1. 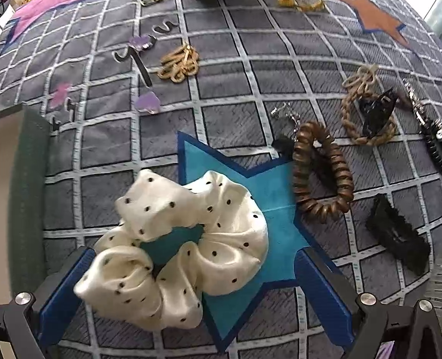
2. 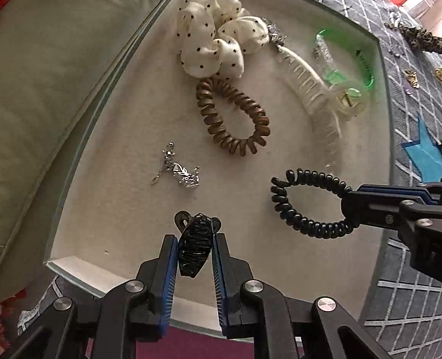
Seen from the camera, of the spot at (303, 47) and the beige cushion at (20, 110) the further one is the beige cushion at (20, 110).
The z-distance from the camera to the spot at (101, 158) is 14.1 centimetres.
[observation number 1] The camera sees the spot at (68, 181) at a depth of 13.7 centimetres.
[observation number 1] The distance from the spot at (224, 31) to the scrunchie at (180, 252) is 18.1 centimetres.
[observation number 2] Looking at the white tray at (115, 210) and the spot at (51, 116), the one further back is the spot at (51, 116).
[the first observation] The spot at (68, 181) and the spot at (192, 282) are 10.7 centimetres apart.
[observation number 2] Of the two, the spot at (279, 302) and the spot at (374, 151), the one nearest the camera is the spot at (279, 302).
